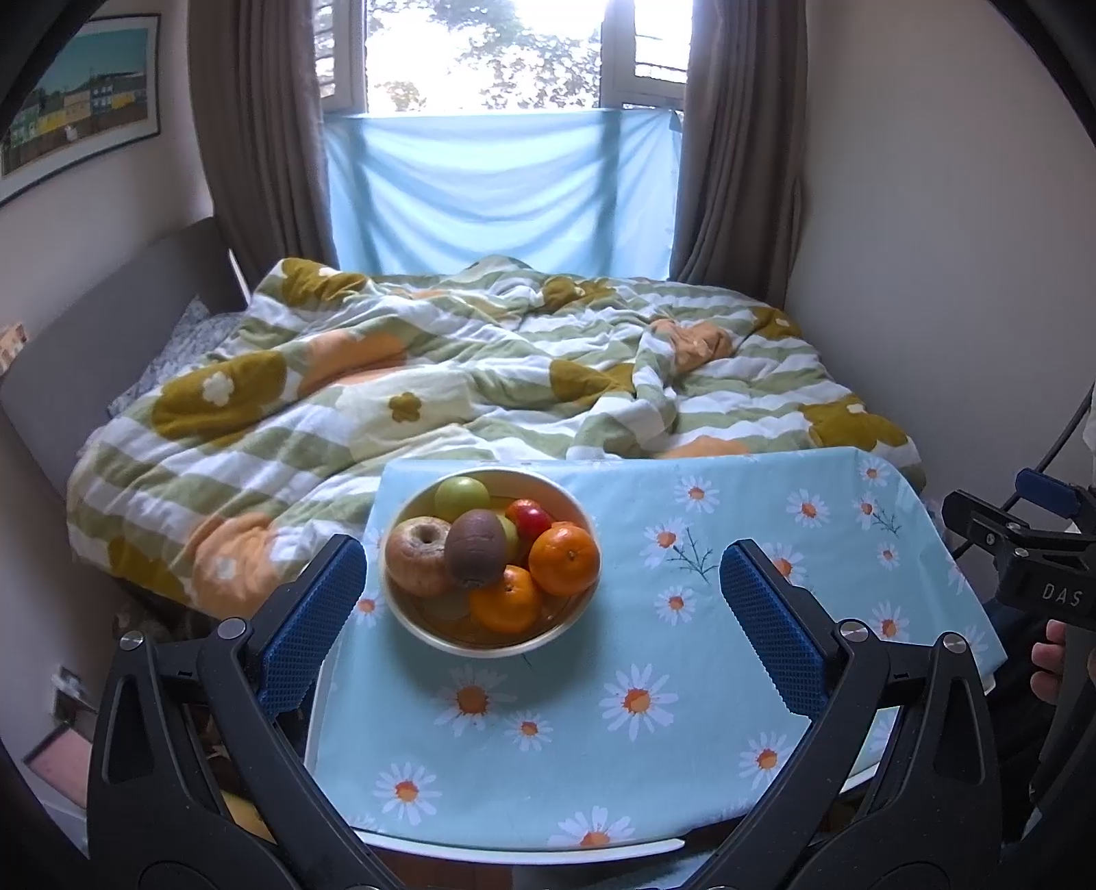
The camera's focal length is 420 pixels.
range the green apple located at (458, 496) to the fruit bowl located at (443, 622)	11.9 centimeters
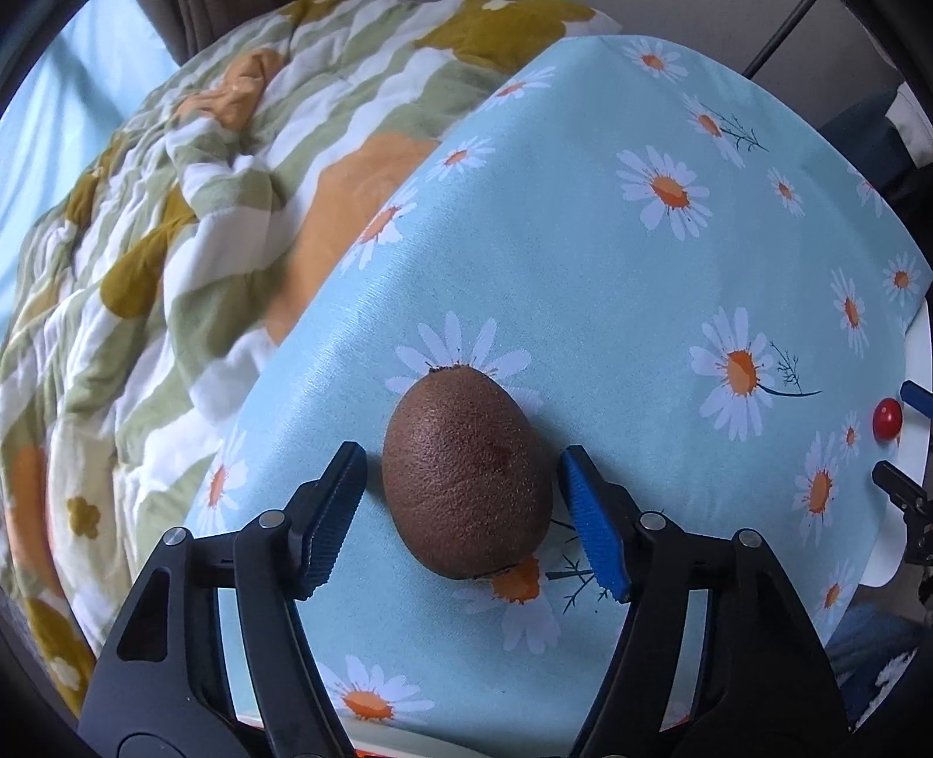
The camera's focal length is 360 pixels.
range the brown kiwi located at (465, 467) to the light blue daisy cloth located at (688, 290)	12.8 centimeters
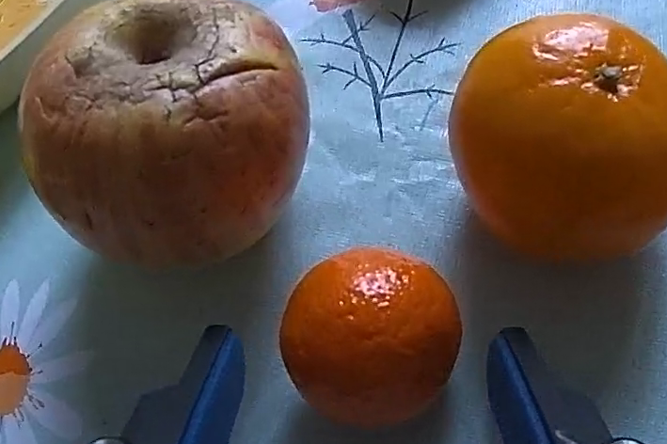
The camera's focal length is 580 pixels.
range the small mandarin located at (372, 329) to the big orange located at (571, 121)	5.5 centimeters
